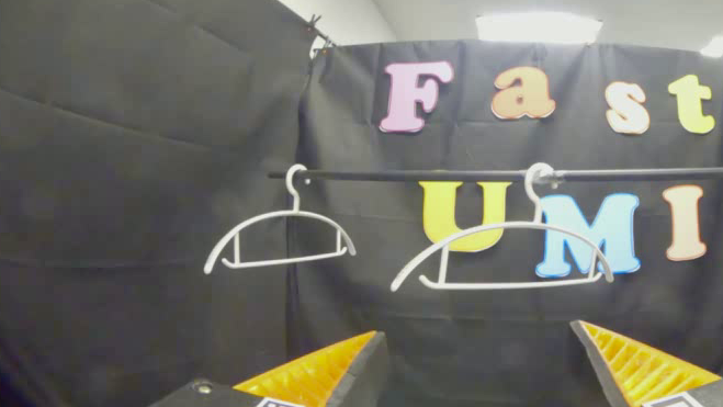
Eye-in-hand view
Estimate depth: pixel <686, 142>. [centimetres] Reply in plain English.
About 77.7 centimetres from the camera.
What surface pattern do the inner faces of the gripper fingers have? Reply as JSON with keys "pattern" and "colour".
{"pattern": "ridged", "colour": "orange-yellow"}
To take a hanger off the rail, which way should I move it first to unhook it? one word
up
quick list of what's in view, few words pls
hangers, rail, colourful letters, dark curtain, gripper fingers, ceiling light
What's the z-distance of the thin black metal rail @ <541, 174> from the camera in centimetres? Reply in plain English.
Close to 44.5 centimetres.
Pixel <206, 15> — depth in centimetres? Reply in plain English.
Around 100.0 centimetres.
Is distance camera to pixel <599, 142> smaller than 70 centimetres? (yes/no)
No.
